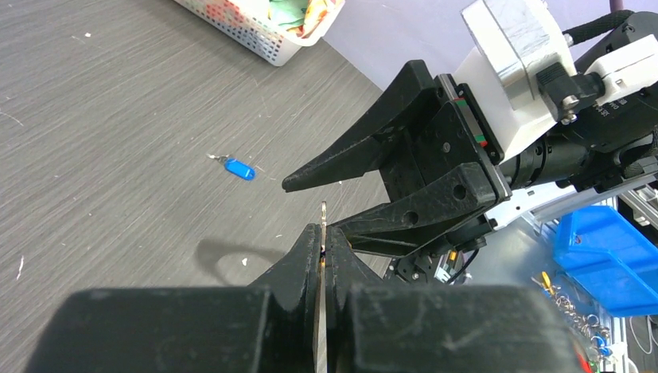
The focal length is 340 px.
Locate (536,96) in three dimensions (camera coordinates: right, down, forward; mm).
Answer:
(90, -39, 149)

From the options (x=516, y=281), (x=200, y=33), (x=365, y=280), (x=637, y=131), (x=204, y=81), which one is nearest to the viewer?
(x=365, y=280)

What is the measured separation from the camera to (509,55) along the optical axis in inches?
5.31

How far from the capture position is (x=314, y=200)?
57.2 cm

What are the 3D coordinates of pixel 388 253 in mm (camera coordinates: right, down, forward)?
(42, 46, 240)

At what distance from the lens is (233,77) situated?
0.61 metres

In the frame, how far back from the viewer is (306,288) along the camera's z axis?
0.08m

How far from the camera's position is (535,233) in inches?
31.95

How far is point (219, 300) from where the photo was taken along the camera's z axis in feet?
0.11

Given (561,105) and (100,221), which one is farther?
(100,221)

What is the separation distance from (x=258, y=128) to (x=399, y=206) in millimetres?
436

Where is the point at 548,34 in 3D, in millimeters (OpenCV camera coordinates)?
(82, -57, 128)

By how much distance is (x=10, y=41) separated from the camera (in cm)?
46.4

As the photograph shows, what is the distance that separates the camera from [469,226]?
51.2 cm

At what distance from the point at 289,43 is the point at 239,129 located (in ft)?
0.57

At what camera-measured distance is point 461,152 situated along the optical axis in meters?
0.18

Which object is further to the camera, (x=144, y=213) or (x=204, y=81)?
(x=204, y=81)

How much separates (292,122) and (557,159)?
469mm

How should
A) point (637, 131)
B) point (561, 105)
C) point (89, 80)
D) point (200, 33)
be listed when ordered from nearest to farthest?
1. point (561, 105)
2. point (637, 131)
3. point (89, 80)
4. point (200, 33)

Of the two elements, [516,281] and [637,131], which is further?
[516,281]

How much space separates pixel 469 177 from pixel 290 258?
0.341 feet

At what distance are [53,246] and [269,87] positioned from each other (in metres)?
0.41

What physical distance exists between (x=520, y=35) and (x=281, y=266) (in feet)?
0.41
